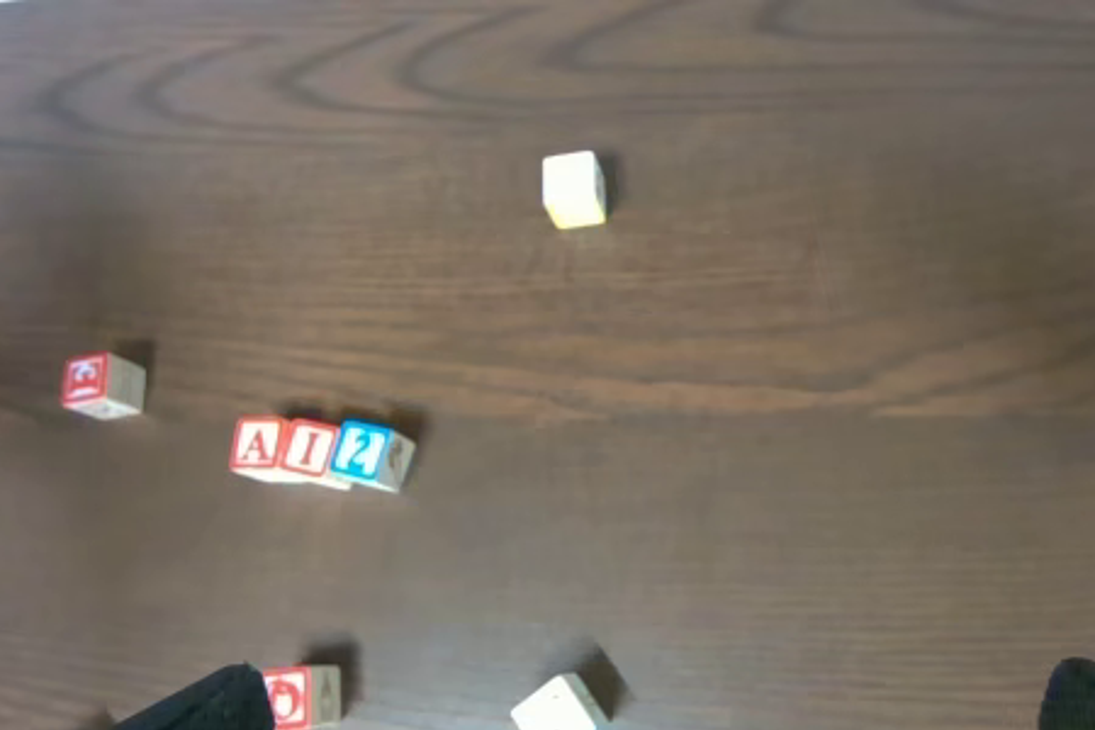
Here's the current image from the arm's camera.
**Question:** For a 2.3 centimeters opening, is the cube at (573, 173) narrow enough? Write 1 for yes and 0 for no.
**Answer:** 0

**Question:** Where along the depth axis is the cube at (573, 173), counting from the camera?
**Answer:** 447 millimeters

